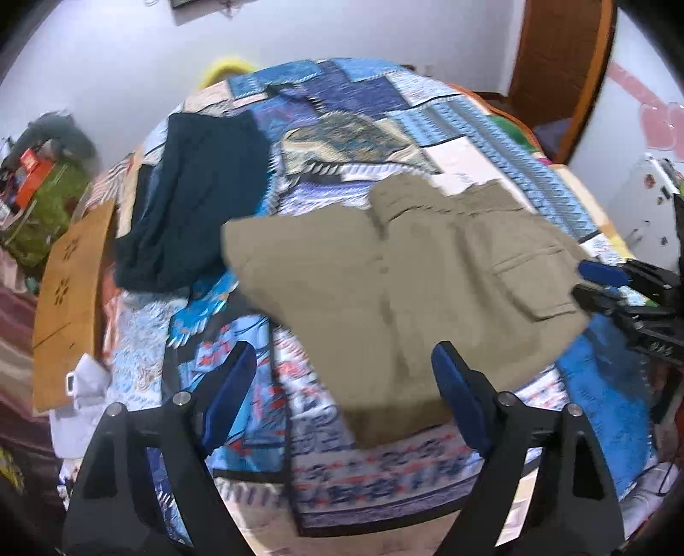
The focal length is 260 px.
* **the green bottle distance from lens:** No green bottle in this image
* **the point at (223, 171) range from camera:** 34.8 cm
